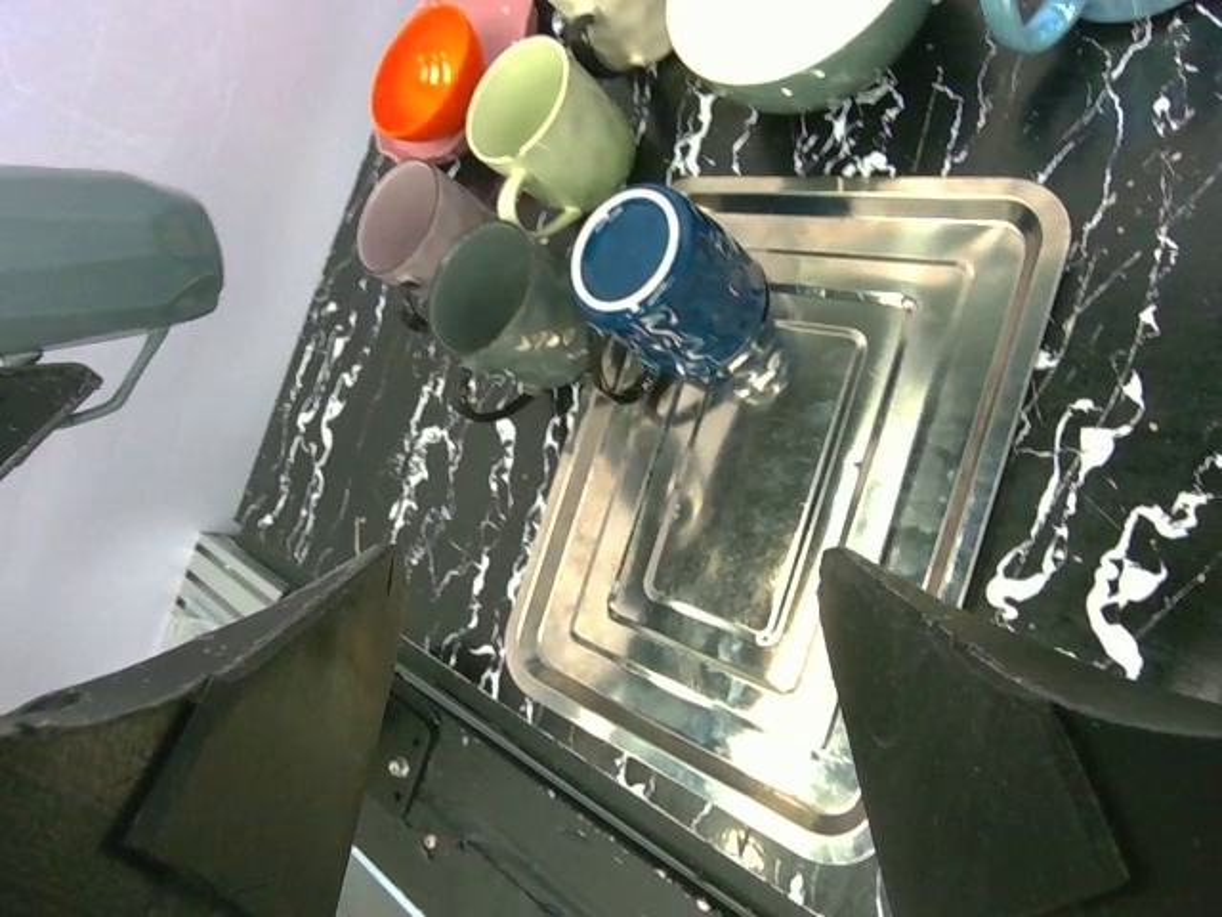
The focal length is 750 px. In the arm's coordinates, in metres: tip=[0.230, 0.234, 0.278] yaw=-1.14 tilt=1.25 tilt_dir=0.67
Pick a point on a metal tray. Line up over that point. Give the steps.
Metal tray: at (663, 629)
Spot straight below the gripper: (937, 641)
Error right in the picture ≈ -0.150 m
Error up in the picture ≈ 0.015 m
Picture right, in the arm's axes = (cos(yaw), sin(yaw)) = (cos(-1.14), sin(-1.14)) = (0.418, -0.909)
Picture up, in the arm's axes = (-sin(yaw), cos(yaw)) = (0.909, 0.418)
Move = error right · picture right + error up · picture up = -0.150 · (0.418, -0.909) + 0.015 · (0.909, 0.418) = (-0.049, 0.143) m
Goal = tip + move = (0.230, 0.234) + (-0.049, 0.143) = (0.181, 0.377) m
Distance to move = √((-0.049)² + 0.143²) = 0.151 m
Lined up already (within 0.02 m)? 0.151 ≥ 0.02, so no
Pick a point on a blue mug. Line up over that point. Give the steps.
Blue mug: at (663, 281)
Spot straight below the gripper: (937, 641)
Error right in the picture ≈ -0.088 m
Error up in the picture ≈ 0.179 m
Picture right, in the arm's axes = (cos(yaw), sin(yaw)) = (cos(-1.14), sin(-1.14)) = (0.418, -0.909)
Picture up, in the arm's axes = (-sin(yaw), cos(yaw)) = (0.909, 0.418)
Move = error right · picture right + error up · picture up = -0.088 · (0.418, -0.909) + 0.179 · (0.909, 0.418) = (0.126, 0.155) m
Goal = tip + move = (0.230, 0.234) + (0.126, 0.155) = (0.356, 0.389) m
Distance to move = √(0.126² + 0.155²) = 0.200 m
Lined up already (within 0.02 m)? 0.200 ≥ 0.02, so no
